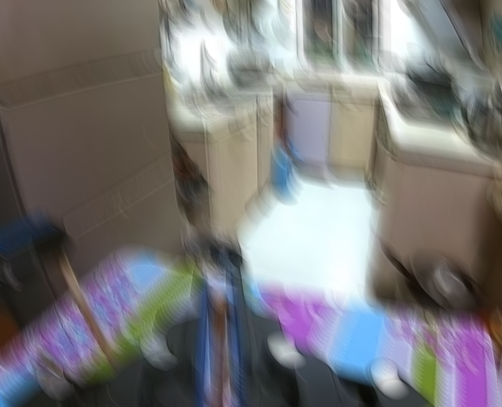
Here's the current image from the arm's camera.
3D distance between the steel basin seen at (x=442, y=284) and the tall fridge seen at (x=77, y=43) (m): 1.52
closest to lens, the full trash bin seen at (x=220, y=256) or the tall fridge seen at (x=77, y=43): tall fridge
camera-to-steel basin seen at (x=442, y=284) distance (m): 1.23
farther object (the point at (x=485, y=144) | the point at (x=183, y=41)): point at (x=183, y=41)
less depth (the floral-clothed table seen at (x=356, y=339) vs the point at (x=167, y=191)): floral-clothed table seen at (x=356, y=339)
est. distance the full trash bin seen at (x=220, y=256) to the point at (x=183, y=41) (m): 1.47
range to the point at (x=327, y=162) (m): 2.84
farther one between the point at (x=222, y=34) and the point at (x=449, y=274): point at (x=222, y=34)
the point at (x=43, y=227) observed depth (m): 0.14
